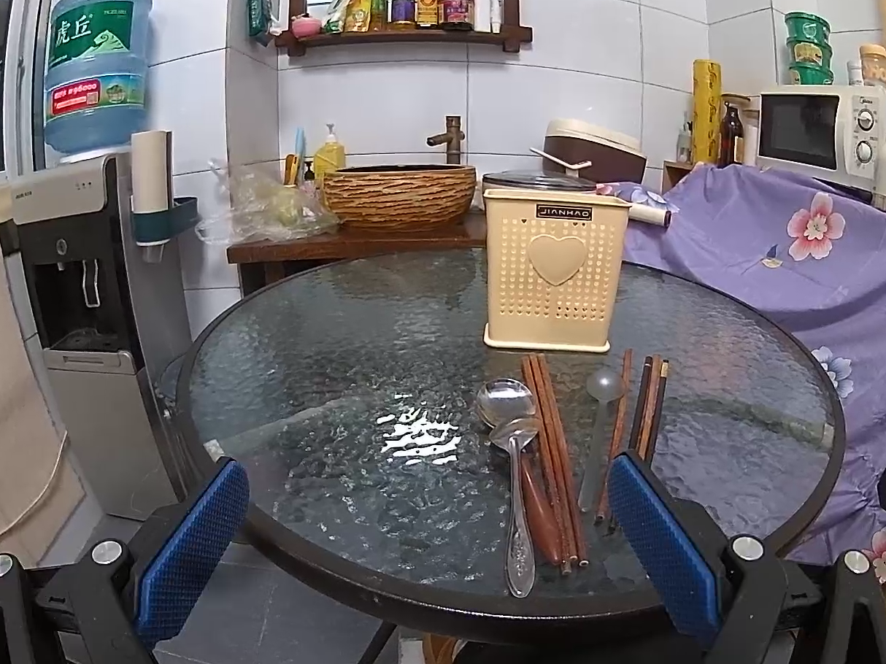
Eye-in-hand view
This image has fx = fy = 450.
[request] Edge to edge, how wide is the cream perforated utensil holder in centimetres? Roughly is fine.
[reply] 13cm.
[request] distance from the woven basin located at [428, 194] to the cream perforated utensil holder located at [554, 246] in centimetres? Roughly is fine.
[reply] 61cm.
